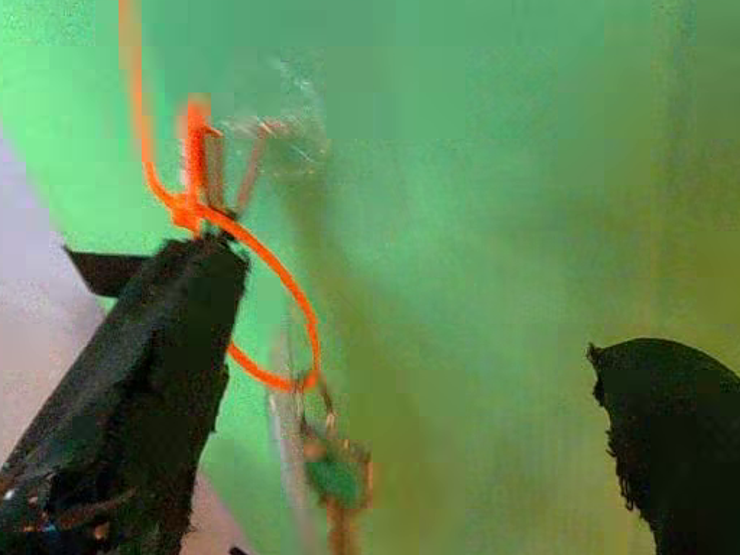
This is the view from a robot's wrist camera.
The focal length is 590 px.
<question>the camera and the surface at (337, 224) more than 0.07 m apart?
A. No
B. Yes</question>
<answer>B. Yes</answer>
